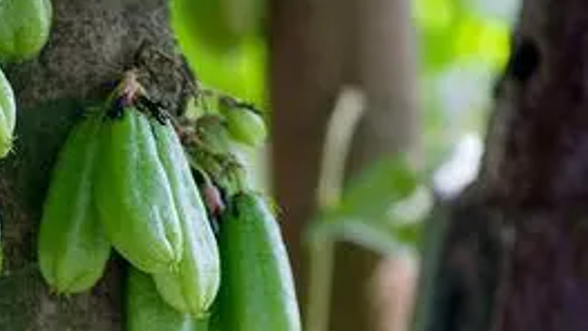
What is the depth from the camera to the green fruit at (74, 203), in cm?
143.2
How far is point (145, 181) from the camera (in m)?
1.42
